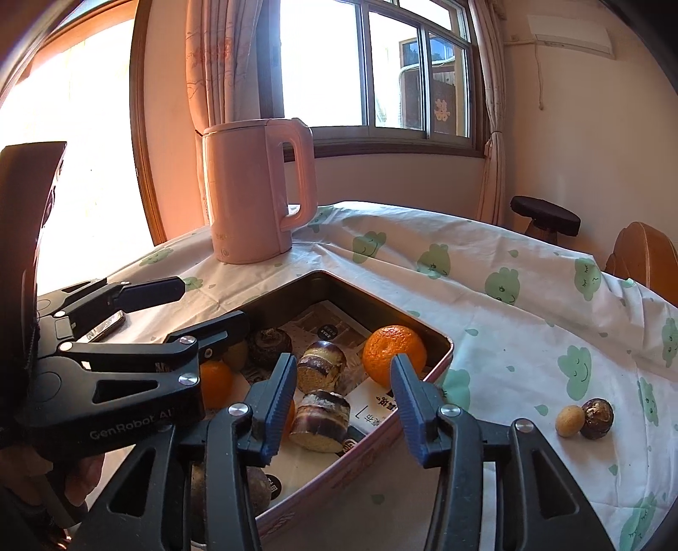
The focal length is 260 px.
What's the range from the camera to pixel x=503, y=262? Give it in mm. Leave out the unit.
268
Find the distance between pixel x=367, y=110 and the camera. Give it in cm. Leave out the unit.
116.1
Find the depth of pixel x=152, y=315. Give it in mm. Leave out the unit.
270
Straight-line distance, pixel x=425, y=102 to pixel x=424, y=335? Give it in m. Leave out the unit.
1.807
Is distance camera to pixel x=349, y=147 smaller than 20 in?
No.
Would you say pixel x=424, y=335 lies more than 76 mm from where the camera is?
Yes.
